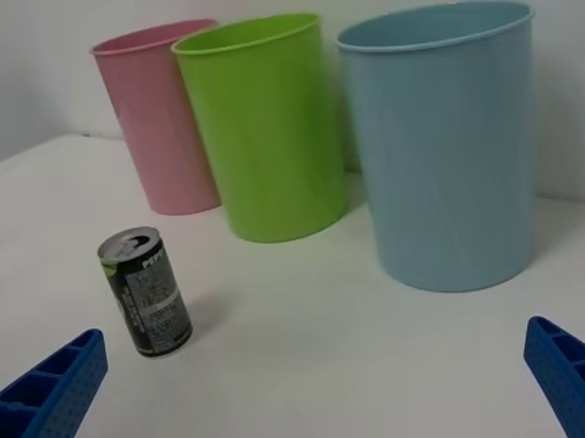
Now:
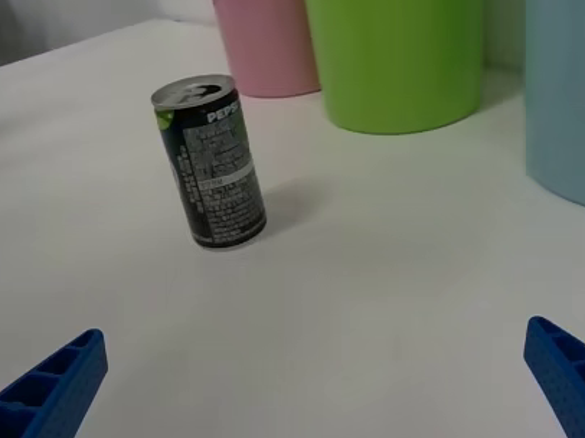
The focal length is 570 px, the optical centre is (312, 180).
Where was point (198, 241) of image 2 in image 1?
[142, 353]
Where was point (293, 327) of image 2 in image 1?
[222, 409]
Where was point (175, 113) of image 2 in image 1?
[118, 265]
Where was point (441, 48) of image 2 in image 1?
[310, 175]
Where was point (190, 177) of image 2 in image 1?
[133, 308]
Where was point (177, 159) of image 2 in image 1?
[122, 296]
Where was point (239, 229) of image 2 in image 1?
[173, 340]
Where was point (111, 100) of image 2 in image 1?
[39, 227]
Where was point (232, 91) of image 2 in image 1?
[159, 242]
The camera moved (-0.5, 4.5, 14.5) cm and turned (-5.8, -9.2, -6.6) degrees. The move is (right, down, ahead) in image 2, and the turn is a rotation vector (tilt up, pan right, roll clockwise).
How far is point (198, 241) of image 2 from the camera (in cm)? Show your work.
In image 1: (142, 353)
Lens distortion: small
Without the rotation = (142, 353) rotated by (5.8, 9.2, 6.6) degrees = (226, 273)
Parallax in y = 273 − 241 = 32 px
Pixels from centre = 273 − 180 = 93 px
Depth = (focal length × move down − pixels from centre × move ahead) ÷ parallax = (570 × 4.5 − 93 × 14.5) ÷ 32 = (2565 − 1348.5) ÷ 32 = 1216.5 ÷ 32 = 38.0 cm
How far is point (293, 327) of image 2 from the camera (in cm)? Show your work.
In image 1: (222, 409)
Lens distortion: small
Without the rotation = (222, 409) rotated by (5.8, 9.2, 6.6) degrees = (294, 336)
Parallax in y = 336 − 327 = 9 px, too small to triangulate
Estimated depth ≈ 29.9 cm
